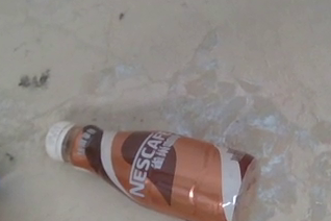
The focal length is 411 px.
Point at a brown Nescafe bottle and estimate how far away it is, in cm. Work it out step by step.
Pixel: (169, 178)
Edges: (136, 202), (157, 131)
Size in the image = sqrt((157 - 136)^2 + (202 - 131)^2) = 74 px
True size: about 5.2 cm
Depth = focal length * true size / size in the image = 411 * 5.2 / 74 = 28.9 cm
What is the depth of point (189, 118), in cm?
34.4
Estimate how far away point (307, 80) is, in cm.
33.8
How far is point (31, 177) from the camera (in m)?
0.349
